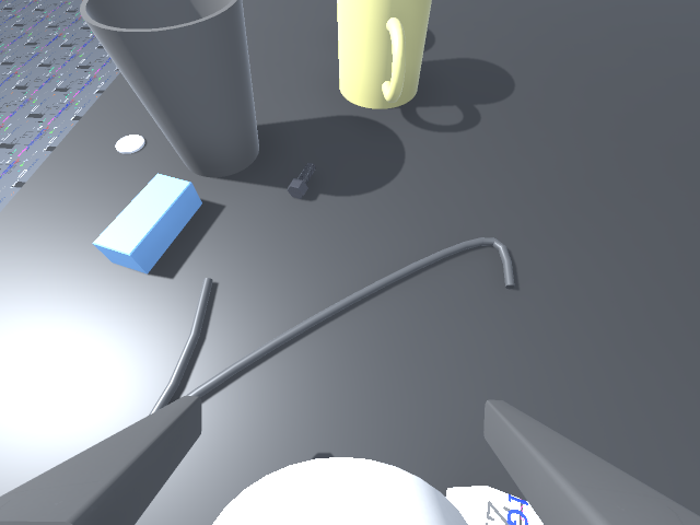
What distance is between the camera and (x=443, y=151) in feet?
0.947

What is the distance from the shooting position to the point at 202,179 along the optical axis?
0.889 feet

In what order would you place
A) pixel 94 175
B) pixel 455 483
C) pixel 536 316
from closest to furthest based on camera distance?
pixel 455 483, pixel 536 316, pixel 94 175

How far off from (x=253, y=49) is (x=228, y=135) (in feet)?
0.666

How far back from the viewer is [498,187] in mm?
265

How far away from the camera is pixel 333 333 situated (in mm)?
201

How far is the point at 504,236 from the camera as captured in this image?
239 millimetres

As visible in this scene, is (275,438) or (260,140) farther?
(260,140)

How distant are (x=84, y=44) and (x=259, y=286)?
2753mm

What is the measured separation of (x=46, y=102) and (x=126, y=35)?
7.316 feet

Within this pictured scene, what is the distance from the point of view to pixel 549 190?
263 mm

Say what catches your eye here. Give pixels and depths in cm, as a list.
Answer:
- coin (130, 143): 29.2 cm
- block (149, 223): 21.8 cm
- mug (375, 50): 28.0 cm
- bolt (300, 184): 25.0 cm
- cup (186, 74): 19.8 cm

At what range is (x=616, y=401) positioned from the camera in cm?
18.0

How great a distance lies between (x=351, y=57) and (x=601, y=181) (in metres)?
0.223

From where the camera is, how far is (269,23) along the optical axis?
0.419m

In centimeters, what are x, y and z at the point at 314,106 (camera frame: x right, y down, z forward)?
(-3.3, -14.5, 32.4)

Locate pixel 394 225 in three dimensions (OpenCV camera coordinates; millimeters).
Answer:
(31, -26, 245)

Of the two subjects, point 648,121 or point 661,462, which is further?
point 648,121
